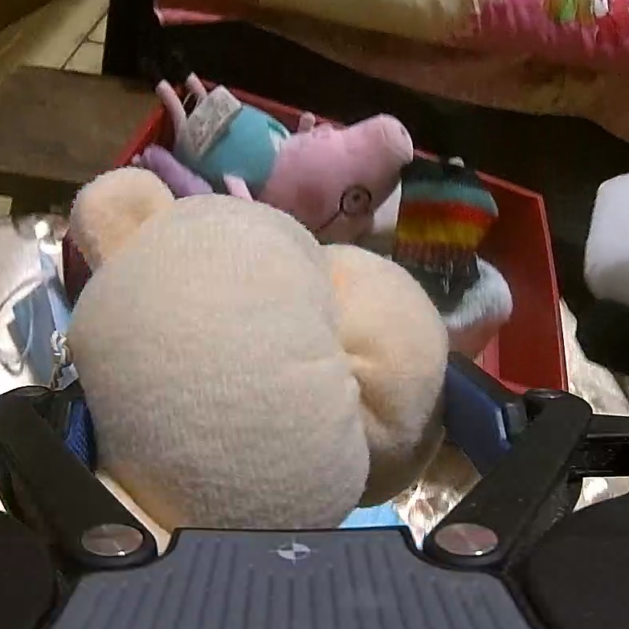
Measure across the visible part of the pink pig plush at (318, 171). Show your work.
Real size: about 14.2 cm
Endpoints: (175, 142), (397, 187)
Apparent size = sqrt((397 - 175)^2 + (187 - 142)^2) = 227 px
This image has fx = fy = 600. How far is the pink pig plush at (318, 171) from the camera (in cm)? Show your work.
Distance = focal length * real size / apparent size = 600 * 14.2 / 227 = 37.5 cm
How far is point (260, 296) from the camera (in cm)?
10.4
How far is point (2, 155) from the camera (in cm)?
42.2
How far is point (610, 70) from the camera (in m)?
0.508
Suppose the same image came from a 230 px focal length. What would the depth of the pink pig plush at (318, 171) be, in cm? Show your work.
Distance = focal length * real size / apparent size = 230 * 14.2 / 227 = 14.4 cm
